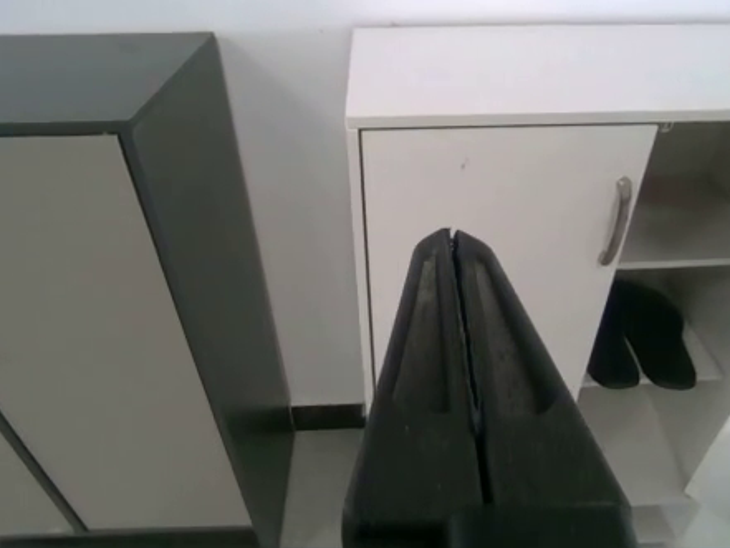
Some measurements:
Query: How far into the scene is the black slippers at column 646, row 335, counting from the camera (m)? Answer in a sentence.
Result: The z-distance from the camera to the black slippers at column 646, row 335 is 0.831 m.
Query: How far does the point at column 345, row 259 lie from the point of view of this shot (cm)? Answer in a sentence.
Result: Looking through the camera, the point at column 345, row 259 is about 95.2 cm away.
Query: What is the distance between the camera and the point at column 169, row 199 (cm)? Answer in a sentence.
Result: The point at column 169, row 199 lies at roughly 58.4 cm from the camera.
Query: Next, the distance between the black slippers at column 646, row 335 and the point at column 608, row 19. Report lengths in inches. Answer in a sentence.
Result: The black slippers at column 646, row 335 and the point at column 608, row 19 sit about 18.7 in from each other.
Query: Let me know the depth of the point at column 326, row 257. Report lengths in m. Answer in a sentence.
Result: The estimated depth of the point at column 326, row 257 from the camera is 0.955 m.
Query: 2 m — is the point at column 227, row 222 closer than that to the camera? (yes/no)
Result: Yes
